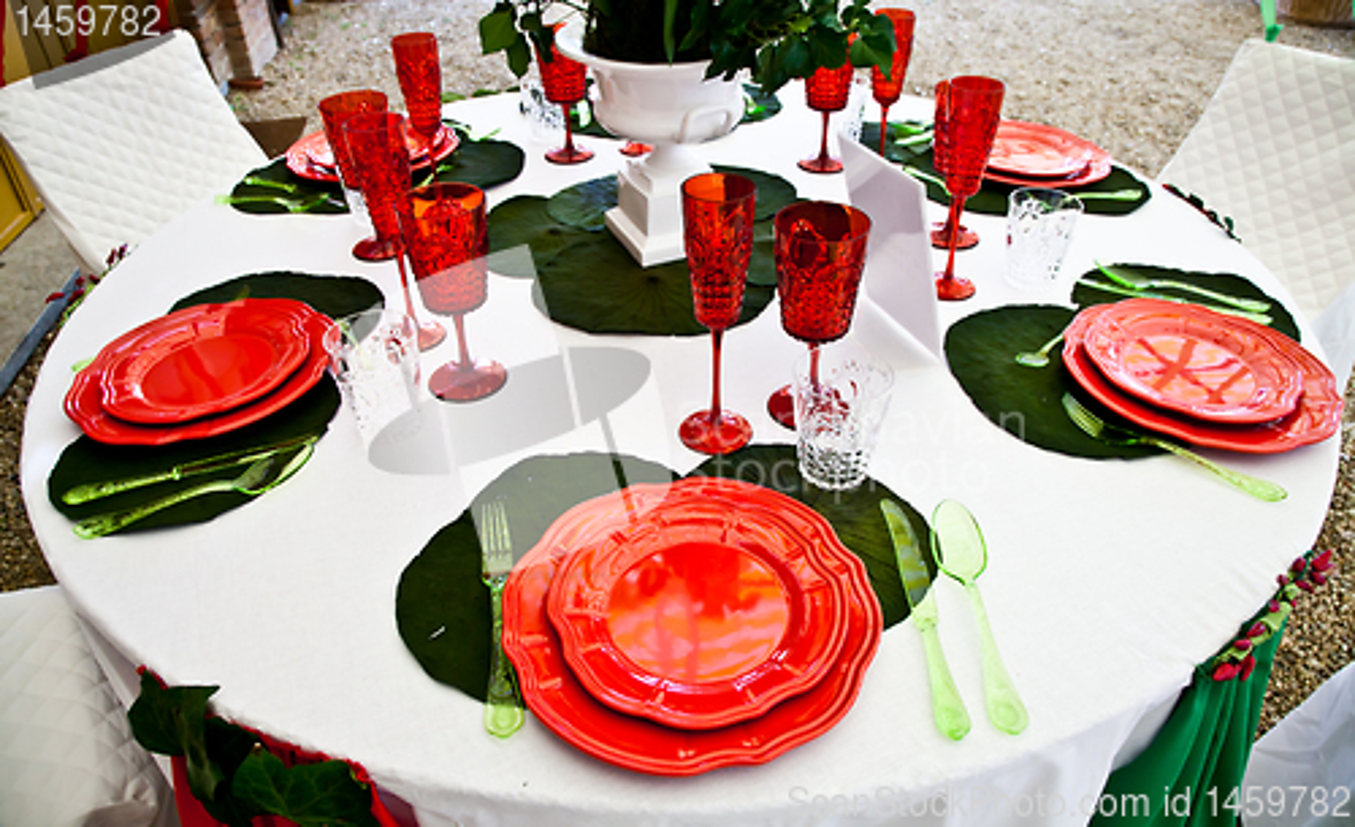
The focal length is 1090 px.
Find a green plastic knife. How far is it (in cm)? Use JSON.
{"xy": [182, 470], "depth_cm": 94.1}
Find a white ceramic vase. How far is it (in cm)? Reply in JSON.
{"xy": [670, 136], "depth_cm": 120.8}
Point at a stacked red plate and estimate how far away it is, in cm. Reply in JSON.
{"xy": [689, 627], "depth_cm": 78.7}
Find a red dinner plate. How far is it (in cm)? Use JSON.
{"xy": [646, 733], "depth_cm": 72.1}
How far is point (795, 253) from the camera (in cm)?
89.2
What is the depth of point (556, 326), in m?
1.155
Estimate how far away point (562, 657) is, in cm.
76.6
